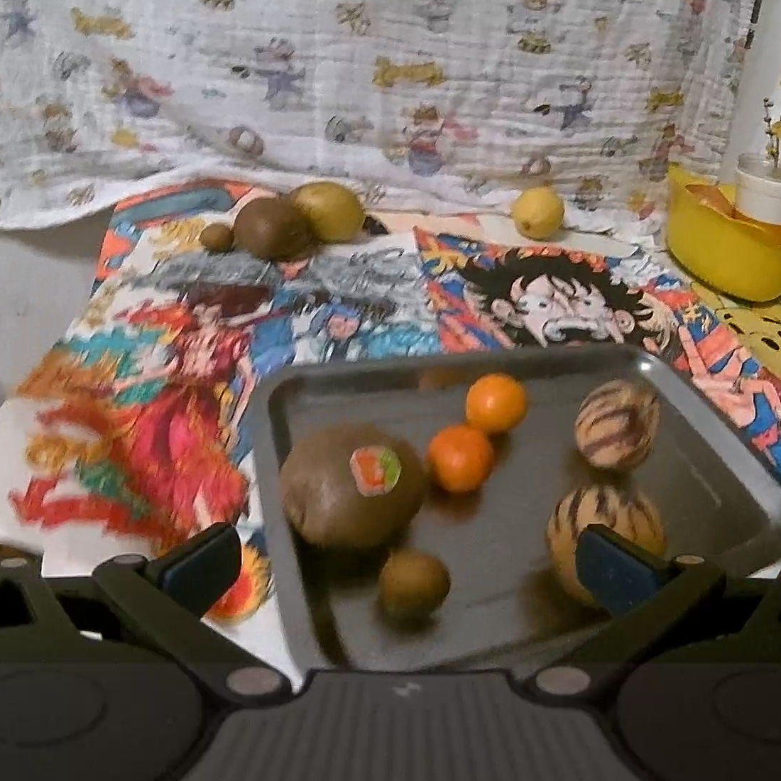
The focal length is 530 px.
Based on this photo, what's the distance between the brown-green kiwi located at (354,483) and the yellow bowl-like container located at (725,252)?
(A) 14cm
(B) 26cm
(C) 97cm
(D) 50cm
D
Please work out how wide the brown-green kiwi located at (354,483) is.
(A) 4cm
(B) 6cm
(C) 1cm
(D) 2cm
B
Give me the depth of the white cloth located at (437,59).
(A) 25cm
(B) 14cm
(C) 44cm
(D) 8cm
C
